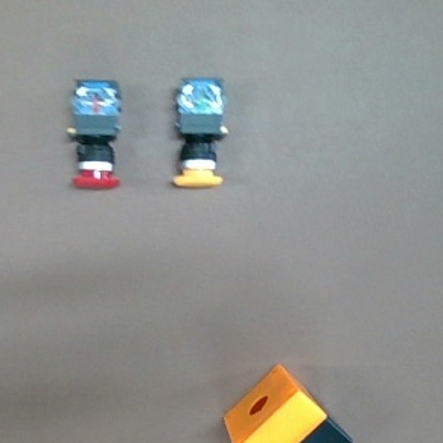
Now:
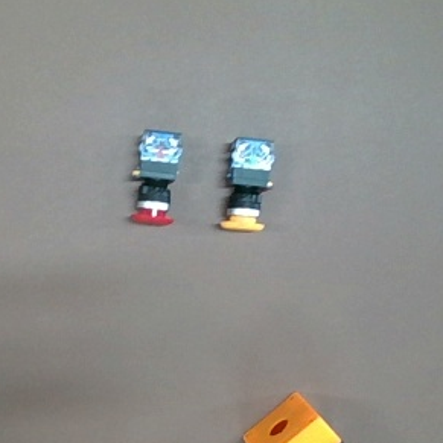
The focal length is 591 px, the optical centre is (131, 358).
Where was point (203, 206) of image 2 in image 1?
[152, 162]
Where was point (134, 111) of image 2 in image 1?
[63, 61]
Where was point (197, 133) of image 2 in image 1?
[136, 79]
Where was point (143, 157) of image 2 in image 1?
[78, 112]
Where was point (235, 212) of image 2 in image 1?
[187, 165]
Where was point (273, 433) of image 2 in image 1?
[253, 411]
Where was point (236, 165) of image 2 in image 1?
[184, 111]
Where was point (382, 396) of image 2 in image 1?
[378, 361]
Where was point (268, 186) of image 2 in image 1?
[223, 132]
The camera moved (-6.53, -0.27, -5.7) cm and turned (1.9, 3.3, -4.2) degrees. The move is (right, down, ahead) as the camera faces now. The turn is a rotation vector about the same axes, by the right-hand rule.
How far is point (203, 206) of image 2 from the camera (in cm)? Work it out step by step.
Match in image 1: (152, 162)
Lens distortion: small
With the camera's turn undone = (152, 162) rotated by (-1.9, -3.3, 4.2) degrees = (131, 185)
Parallax in x = 131 - 203 = -72 px
Pixels from centre = 131 - 131 = 0 px
Depth = (focal length · move right - pixels from centre · move ahead) / parallax = (591 · (-6.53) - 0 · (-5.7)) / (-72) = (-3859.23 - 0) / (-72) = -3859.23 / (-72) = 53.6 cm
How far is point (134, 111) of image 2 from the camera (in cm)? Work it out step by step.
Match in image 1: (63, 61)
Lens distortion: small
With the camera's turn undone = (63, 61) rotated by (-1.9, -3.3, 4.2) degrees = (51, 78)
Parallax in x = 51 - 134 = -83 px
Pixels from centre = 51 - 131 = -80 px
Depth = (focal length · move right - pixels from centre · move ahead) / parallax = (591 · (-6.53) - (-80) · (-5.7)) / (-83) = (-3859.23 - 456) / (-83) = -4315.23 / (-83) = 52.0 cm
